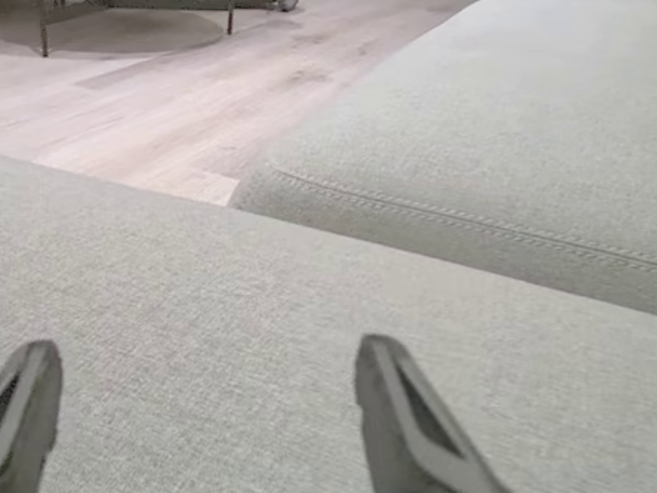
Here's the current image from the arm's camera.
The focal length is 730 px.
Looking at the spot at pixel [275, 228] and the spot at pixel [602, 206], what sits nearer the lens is the spot at pixel [275, 228].
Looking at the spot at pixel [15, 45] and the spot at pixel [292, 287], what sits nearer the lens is the spot at pixel [292, 287].
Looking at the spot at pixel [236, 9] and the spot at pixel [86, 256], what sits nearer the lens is the spot at pixel [86, 256].
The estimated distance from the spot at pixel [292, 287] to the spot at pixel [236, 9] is 2744 mm.
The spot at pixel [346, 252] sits 380 mm from the camera.
